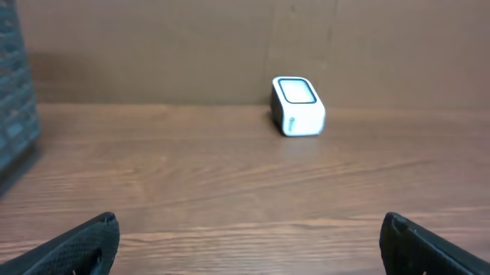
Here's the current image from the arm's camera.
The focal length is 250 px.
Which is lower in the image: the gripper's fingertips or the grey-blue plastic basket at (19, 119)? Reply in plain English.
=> In the image, the gripper's fingertips appear lower than the grey-blue plastic basket at (19, 119).
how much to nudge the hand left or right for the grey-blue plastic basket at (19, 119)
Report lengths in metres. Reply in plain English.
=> The lateral move that lines the hand up with the grey-blue plastic basket is 0.297 m to the left.
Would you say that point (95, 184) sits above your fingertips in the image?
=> Yes.
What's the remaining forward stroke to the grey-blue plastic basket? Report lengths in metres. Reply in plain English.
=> The axial distance from the jaws to the grey-blue plastic basket is 0.230 m.
